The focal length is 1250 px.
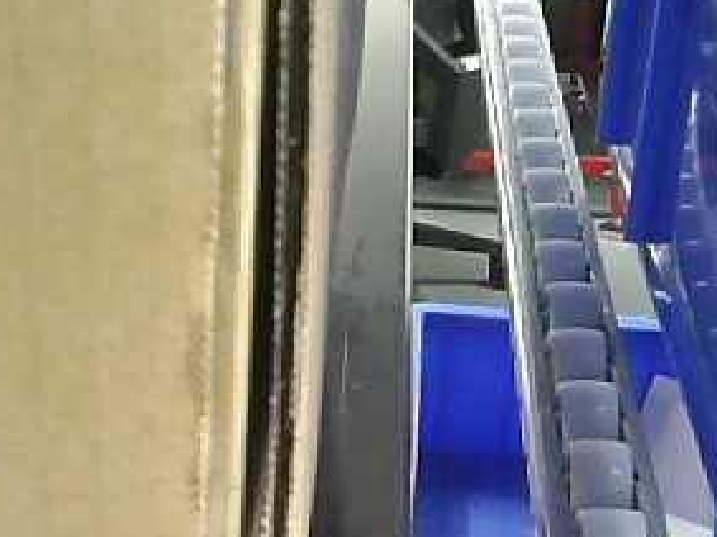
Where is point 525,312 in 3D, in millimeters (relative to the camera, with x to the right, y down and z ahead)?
(73, 19, 541)

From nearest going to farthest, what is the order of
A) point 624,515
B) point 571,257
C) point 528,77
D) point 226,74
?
point 226,74
point 624,515
point 571,257
point 528,77

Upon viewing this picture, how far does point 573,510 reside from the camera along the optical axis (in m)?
0.43

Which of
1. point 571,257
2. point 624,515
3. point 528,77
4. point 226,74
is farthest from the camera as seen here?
point 528,77

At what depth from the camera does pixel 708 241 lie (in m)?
0.46

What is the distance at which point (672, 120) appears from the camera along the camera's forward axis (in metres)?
0.51

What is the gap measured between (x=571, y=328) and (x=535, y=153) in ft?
0.55

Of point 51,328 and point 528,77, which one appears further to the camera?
point 528,77

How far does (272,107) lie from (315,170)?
23 millimetres

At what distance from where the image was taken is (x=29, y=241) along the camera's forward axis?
0.16 m

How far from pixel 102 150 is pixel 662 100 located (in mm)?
399

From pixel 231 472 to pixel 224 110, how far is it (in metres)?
0.05

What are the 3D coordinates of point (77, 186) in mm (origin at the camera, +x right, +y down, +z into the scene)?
(-34, -10, 154)

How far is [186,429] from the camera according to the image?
170 millimetres

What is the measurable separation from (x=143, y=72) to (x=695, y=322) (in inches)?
14.12

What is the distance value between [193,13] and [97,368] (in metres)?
0.05

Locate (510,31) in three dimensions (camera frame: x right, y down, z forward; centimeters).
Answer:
(9.8, -15.2, 81.5)

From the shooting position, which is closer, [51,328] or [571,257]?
[51,328]

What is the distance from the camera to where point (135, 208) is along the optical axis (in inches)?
6.11

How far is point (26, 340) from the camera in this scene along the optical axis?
0.533 ft

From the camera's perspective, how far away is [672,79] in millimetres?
506

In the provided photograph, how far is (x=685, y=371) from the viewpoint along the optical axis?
0.48 metres
